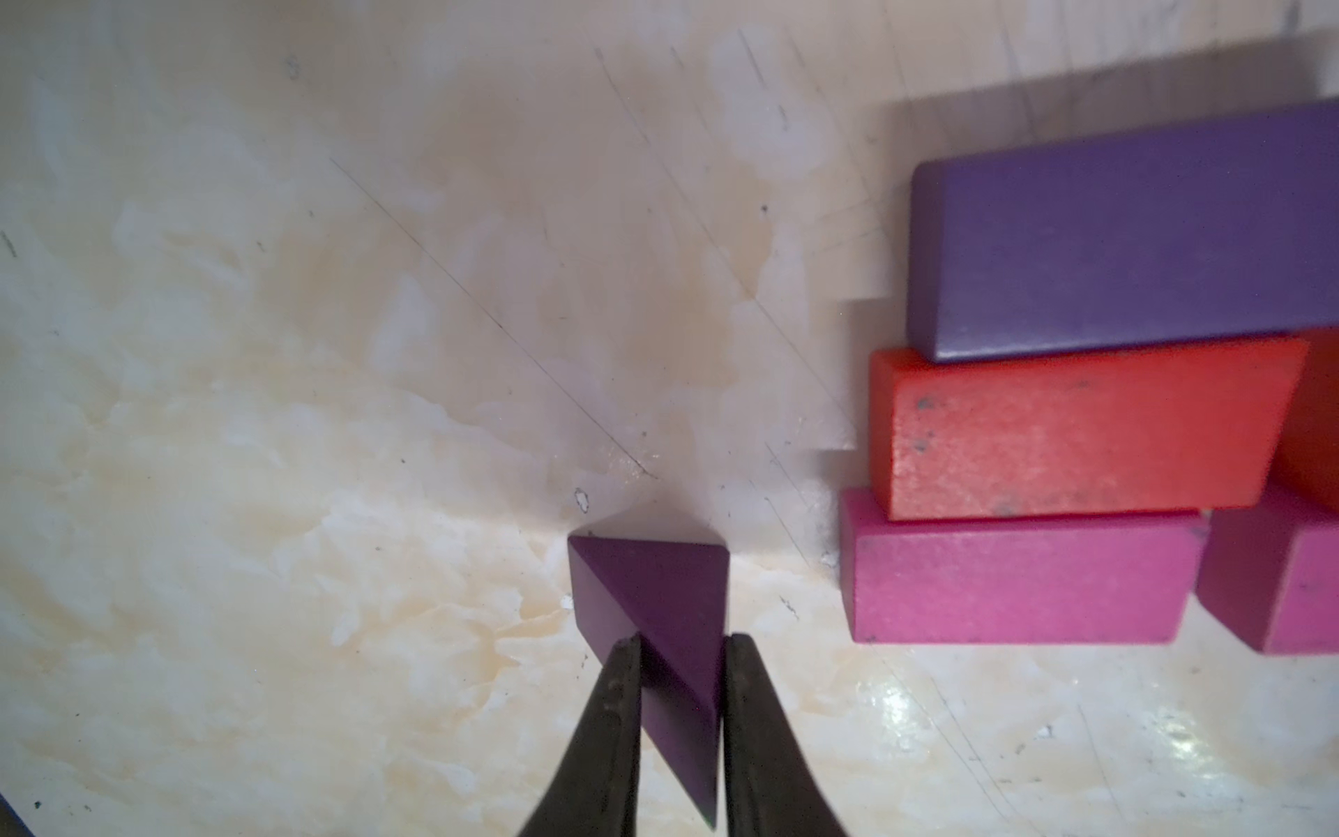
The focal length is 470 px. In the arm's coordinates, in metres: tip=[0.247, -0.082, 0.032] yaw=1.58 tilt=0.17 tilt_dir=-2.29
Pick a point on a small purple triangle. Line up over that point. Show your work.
Small purple triangle: at (653, 602)
Going straight down, the gripper lands at: (673, 666)
Offset right in the picture ≈ -0.005 m
Offset up in the picture ≈ 0.008 m
Picture right, in the arm's axes = (cos(yaw), sin(yaw)) = (cos(1.58), sin(1.58)) = (-0.009, 1.000)
Picture up, in the arm's axes = (-sin(yaw), cos(yaw)) = (-1.000, -0.009)
Move = offset right × picture right + offset up × picture up = -0.005 × (-0.009, 1.000) + 0.008 × (-1.000, -0.009) = (-0.008, -0.005) m
New position = tip + move = (0.247, -0.082) + (-0.008, -0.005) = (0.239, -0.087) m
Length of the move = √((-0.008)² + (-0.005)²) = 0.009 m
Lined up before moving (within 0.02 m)? 0.009 < 0.02, so yes
